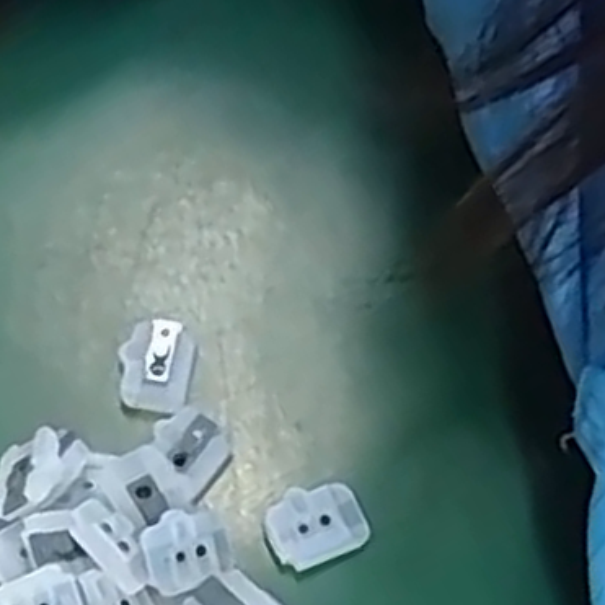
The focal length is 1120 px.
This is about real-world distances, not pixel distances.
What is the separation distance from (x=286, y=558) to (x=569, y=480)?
6.7 centimetres

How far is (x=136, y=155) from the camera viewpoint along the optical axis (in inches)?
11.44

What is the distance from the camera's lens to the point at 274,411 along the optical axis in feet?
0.854

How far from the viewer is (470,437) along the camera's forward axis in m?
0.261

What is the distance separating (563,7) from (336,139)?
0.098 meters

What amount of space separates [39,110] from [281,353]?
9.2 cm

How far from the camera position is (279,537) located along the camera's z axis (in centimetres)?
24.4

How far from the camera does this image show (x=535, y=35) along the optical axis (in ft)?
0.670

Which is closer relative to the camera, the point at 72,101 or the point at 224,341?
the point at 224,341

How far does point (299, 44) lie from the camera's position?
30.5 cm

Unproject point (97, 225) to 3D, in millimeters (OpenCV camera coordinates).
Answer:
(-51, -19, 280)

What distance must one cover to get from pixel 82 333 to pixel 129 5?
0.093 metres

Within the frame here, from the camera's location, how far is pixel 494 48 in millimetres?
211

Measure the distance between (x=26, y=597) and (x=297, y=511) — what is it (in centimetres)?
6.4

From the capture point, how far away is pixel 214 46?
0.306 m

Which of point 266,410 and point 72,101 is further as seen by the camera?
point 72,101

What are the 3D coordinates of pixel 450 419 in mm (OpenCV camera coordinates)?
(34, 27, 263)

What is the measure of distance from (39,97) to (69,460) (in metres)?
0.104

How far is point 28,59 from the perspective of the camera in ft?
0.966

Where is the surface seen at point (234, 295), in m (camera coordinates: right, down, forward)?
(-0.017, -0.001, 0.272)
